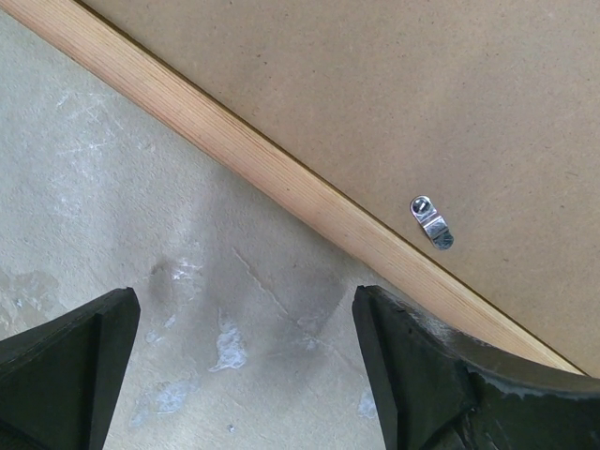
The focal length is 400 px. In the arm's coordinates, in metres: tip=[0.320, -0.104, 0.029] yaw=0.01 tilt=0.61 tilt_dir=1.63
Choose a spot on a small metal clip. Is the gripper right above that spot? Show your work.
Small metal clip: at (424, 211)
Spot straight below the gripper: (250, 282)
Gap right in the picture ≈ 0.063 m
Gap up in the picture ≈ 0.032 m
Picture right, in the arm's axes = (cos(yaw), sin(yaw)) = (cos(0.01), sin(0.01)) = (1.000, 0.010)
Picture up, in the arm's axes = (-sin(yaw), cos(yaw)) = (-0.010, 1.000)
Move = gap right · picture right + gap up · picture up = 0.063 · (1.000, 0.010) + 0.032 · (-0.010, 1.000) = (0.063, 0.033) m
Goal = tip + move = (0.320, -0.104) + (0.063, 0.033) = (0.383, -0.071) m
Length of the move = √(0.063² + 0.033²) = 0.071 m
Lined up (within 0.02 m)? 0.071 ≥ 0.02, so no
